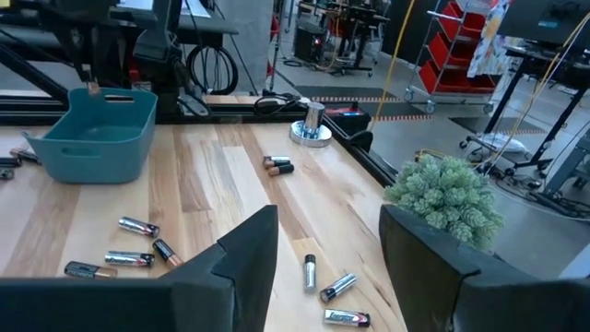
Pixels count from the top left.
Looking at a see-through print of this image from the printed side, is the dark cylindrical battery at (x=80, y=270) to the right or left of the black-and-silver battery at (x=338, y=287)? Left
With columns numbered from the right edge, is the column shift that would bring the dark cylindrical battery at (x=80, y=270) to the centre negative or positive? Negative
